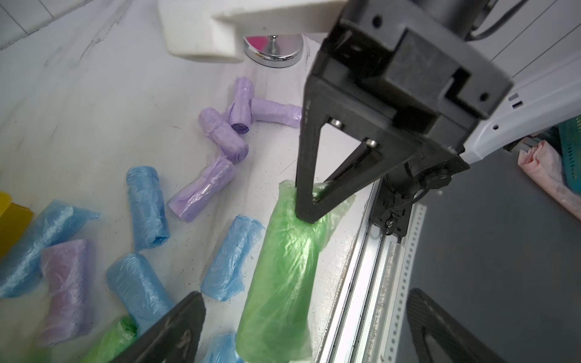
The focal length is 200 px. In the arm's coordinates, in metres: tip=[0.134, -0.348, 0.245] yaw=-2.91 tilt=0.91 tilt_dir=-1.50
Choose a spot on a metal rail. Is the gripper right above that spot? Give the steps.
Metal rail: at (362, 282)
Where the gripper would land: (289, 293)
Gap right in the image ≈ 0.147 m
Gap up in the image ≈ 0.004 m
Image right, in the arm's axes = (cos(yaw), sin(yaw)) = (cos(-2.91), sin(-2.91)) = (-0.973, -0.230)
Image up, in the arm's axes = (-sin(yaw), cos(yaw)) = (0.230, -0.973)
Move = gap right · image right + gap up · image up = 0.147 · (-0.973, -0.230) + 0.004 · (0.230, -0.973) = (-0.142, -0.038) m
Target = tip + move = (0.134, -0.348) + (-0.142, -0.038) = (-0.008, -0.386) m
Length of the move = √((-0.142)² + (-0.038)²) = 0.147 m
Lined up (within 0.02 m)? 0.147 ≥ 0.02, so no
